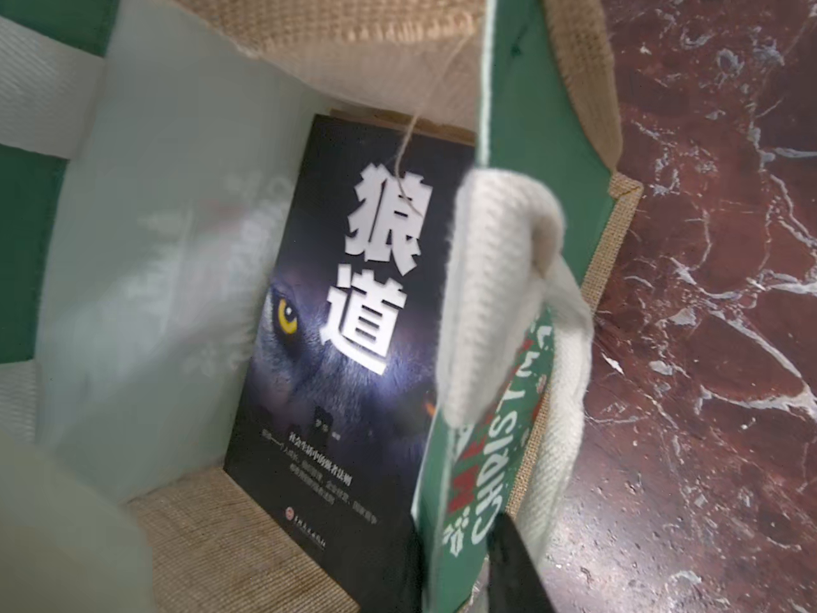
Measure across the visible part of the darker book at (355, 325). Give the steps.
Real size ≈ 20.8 cm
Opposite edges: (302, 548), (401, 134)
Size in the image = √((401 − 302)² + (548 − 134)²) = 426 px
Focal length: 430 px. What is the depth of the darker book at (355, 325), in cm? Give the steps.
Distance from the camera = focal length × real size ÷ size in the image = 430 × 20.8 ÷ 426 = 21.0 cm
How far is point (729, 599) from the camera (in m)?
0.249
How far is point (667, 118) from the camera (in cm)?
27.0
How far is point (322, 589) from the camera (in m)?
0.213
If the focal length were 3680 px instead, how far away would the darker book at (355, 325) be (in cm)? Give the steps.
Distance from the camera = focal length × real size ÷ size in the image = 3680 × 20.8 ÷ 426 = 179.7 cm
